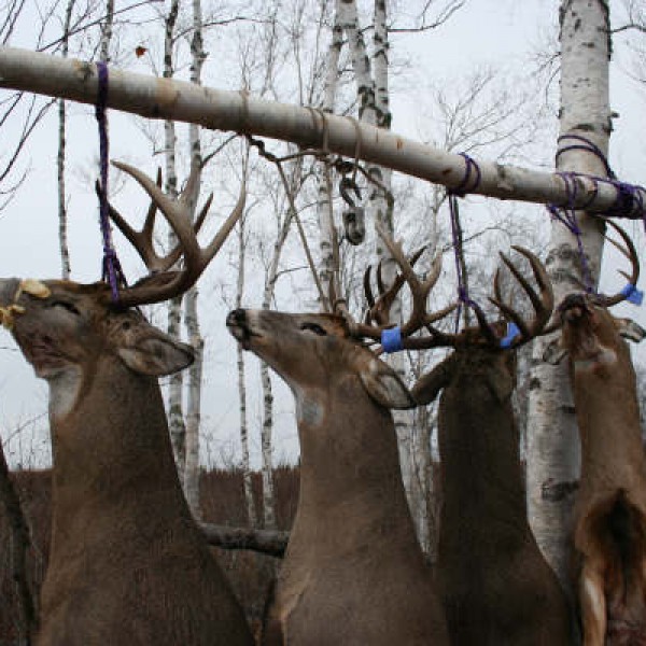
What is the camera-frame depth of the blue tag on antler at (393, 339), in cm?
237.9
